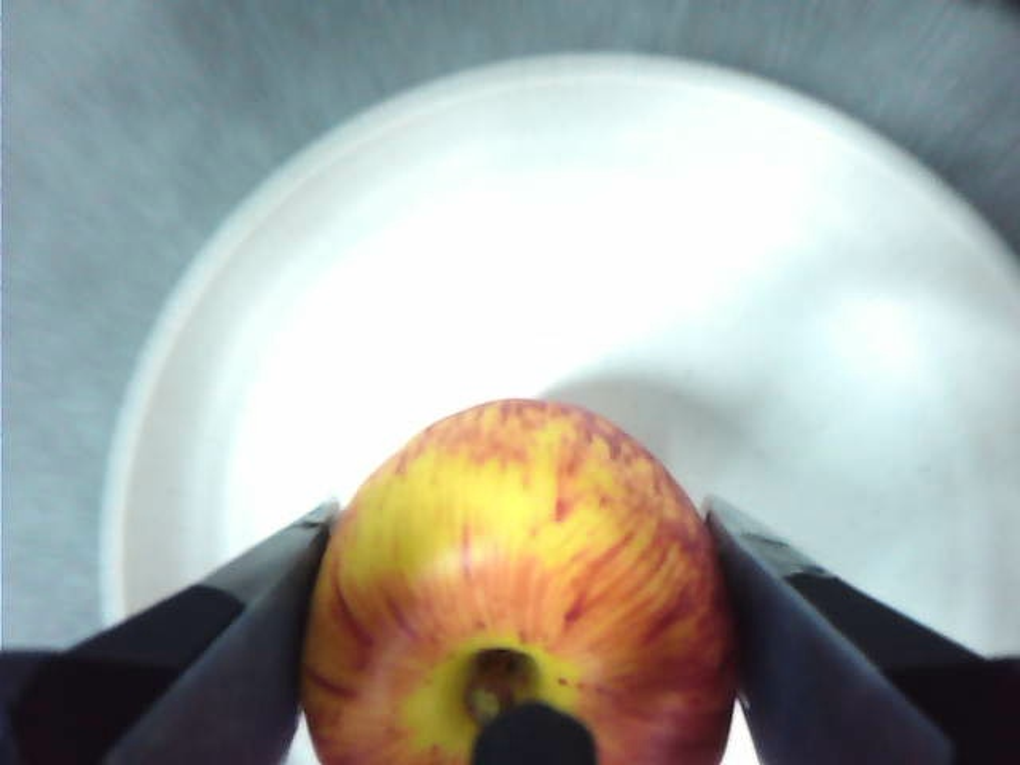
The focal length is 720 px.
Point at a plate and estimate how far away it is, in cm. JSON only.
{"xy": [666, 246], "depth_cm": 16.1}
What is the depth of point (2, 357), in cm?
20.3
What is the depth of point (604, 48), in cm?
17.3
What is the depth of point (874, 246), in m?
0.139
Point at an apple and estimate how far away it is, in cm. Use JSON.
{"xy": [521, 557], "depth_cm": 9.0}
